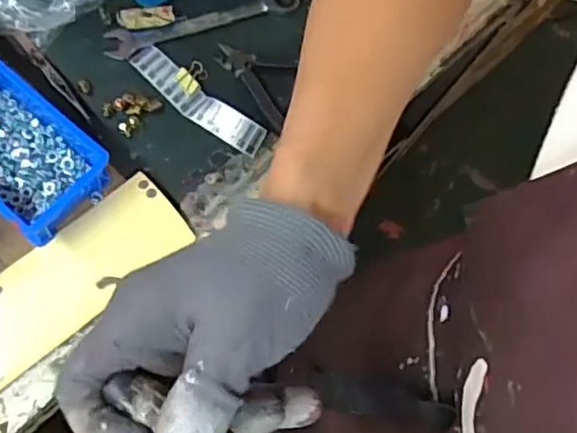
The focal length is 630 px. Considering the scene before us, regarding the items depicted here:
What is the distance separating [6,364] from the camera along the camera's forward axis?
1.685 ft

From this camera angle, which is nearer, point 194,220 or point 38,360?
point 38,360

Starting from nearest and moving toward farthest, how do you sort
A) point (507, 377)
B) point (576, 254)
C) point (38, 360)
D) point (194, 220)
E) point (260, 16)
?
point (576, 254)
point (507, 377)
point (38, 360)
point (194, 220)
point (260, 16)

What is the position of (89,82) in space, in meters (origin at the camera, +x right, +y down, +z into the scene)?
(-0.191, -0.129, 0.590)

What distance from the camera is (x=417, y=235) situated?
1.462 m

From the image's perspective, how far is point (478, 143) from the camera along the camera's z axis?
5.058 ft

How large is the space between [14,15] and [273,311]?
0.503 meters

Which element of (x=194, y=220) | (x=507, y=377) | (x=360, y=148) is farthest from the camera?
(x=194, y=220)

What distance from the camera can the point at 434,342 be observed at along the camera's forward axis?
385mm

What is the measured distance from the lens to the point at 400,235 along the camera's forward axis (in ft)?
4.885

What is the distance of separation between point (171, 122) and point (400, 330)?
312mm

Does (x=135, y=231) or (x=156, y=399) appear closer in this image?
(x=156, y=399)

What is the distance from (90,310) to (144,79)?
23.1cm

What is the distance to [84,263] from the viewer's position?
548 mm

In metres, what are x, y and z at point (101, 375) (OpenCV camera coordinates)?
(-0.071, 0.060, 0.236)

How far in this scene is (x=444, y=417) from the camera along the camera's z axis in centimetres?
35.2

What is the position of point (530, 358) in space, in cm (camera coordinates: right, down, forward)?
(7.8, 4.6, 21.6)

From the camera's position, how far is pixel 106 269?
1.819ft

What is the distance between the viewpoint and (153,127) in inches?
23.65

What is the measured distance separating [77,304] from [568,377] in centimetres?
43.2

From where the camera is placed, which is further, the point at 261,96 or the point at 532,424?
the point at 261,96

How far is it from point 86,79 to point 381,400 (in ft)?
1.299

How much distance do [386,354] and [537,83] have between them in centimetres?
124.5
